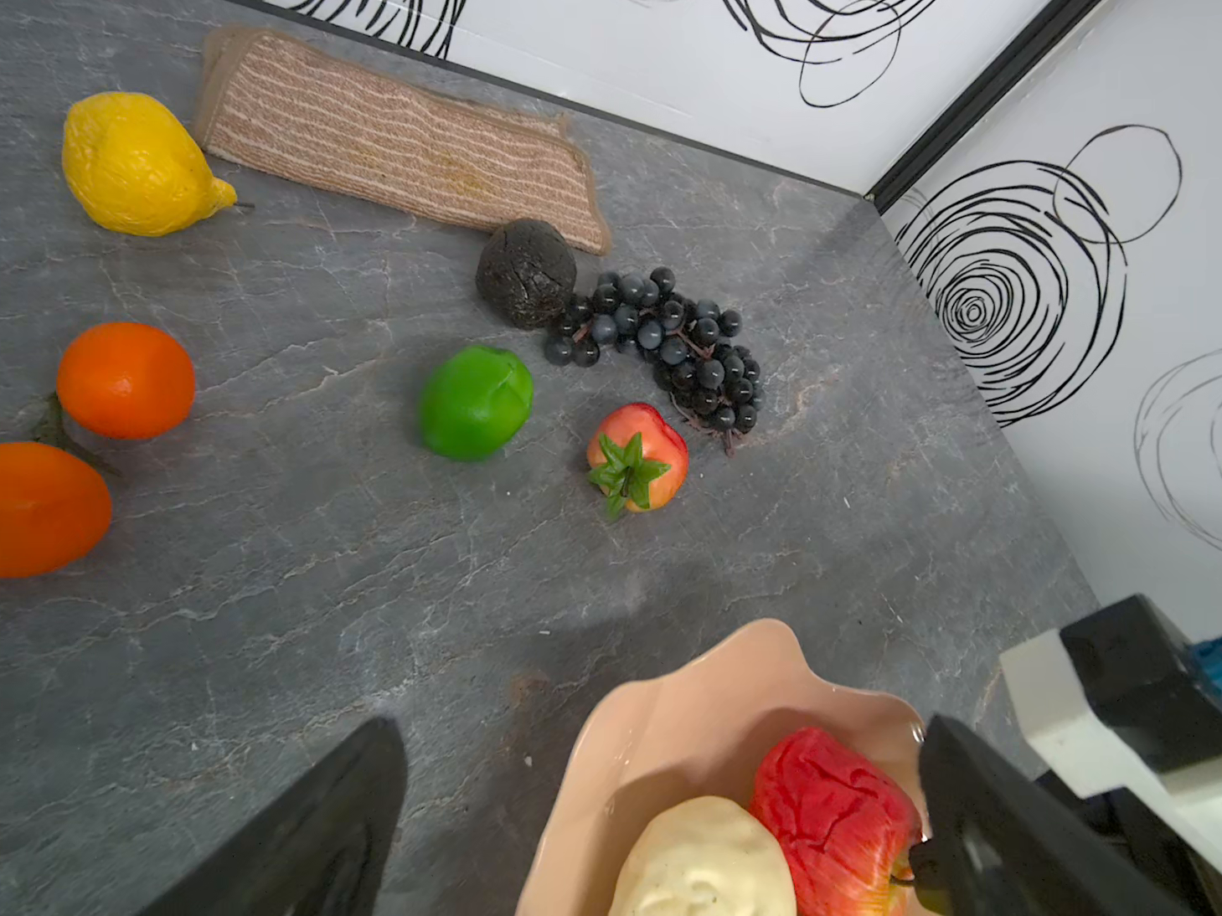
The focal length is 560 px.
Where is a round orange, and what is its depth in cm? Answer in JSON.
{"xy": [126, 377], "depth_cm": 21.0}
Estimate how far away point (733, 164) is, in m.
0.63
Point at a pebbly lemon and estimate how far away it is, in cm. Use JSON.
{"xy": [143, 185], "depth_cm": 24.2}
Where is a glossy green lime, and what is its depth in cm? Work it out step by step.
Position in the image: (478, 390)
Edges: (424, 441), (523, 364)
Span in pixels = √((523 - 424)² + (441 - 364)²) = 125 px
Physical span ≈ 6.0 cm
Depth = focal length · physical span / span in pixels = 560 · 6.0 / 125 = 26.9 cm
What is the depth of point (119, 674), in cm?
20.0
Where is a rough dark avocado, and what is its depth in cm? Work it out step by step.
Position in the image: (528, 265)
Edges: (502, 314), (553, 227)
Span in pixels = √((553 - 502)² + (314 - 227)²) = 101 px
Physical span ≈ 5.9 cm
Depth = focal length · physical span / span in pixels = 560 · 5.9 / 101 = 32.7 cm
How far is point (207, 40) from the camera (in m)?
0.34
